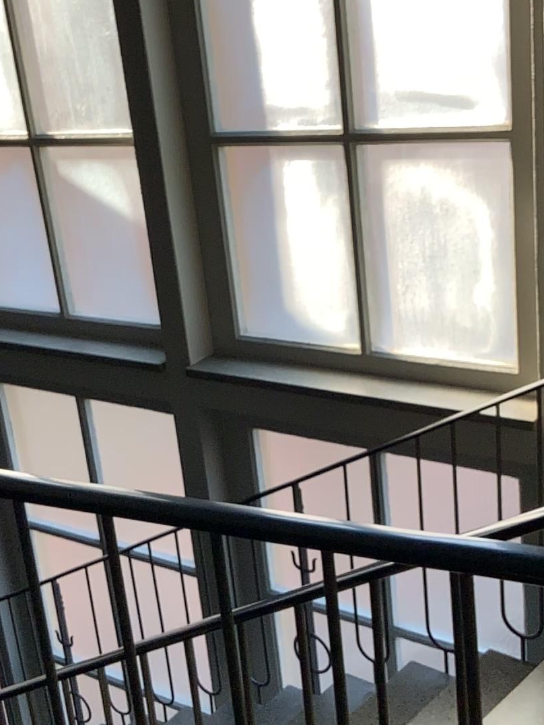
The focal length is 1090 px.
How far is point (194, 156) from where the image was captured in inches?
167

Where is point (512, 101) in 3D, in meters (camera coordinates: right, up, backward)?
(0.76, 0.83, -3.44)

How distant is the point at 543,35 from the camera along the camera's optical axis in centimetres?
317

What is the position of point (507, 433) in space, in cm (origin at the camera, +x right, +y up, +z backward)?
(81, -24, -372)

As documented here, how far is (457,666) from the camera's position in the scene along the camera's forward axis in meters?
1.13

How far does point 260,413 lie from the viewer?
4353 millimetres

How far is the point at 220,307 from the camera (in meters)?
4.44

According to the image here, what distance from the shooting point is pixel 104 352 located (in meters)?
4.78

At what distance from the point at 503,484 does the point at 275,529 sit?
2.70 meters

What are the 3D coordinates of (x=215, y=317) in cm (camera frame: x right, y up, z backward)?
(-23, 18, -445)

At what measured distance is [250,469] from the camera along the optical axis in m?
4.64

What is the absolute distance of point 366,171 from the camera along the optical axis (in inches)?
154

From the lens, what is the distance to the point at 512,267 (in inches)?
144
